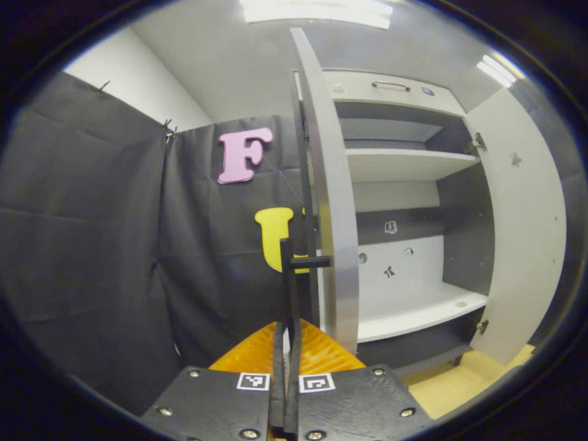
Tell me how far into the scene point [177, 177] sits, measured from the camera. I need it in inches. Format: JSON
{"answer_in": 35.3}
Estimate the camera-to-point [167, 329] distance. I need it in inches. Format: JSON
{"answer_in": 27.7}
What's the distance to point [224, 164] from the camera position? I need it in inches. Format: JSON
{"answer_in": 36.4}
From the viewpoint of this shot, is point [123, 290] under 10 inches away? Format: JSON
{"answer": false}
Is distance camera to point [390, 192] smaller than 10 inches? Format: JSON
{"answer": false}
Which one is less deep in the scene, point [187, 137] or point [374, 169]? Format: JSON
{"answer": "point [374, 169]"}
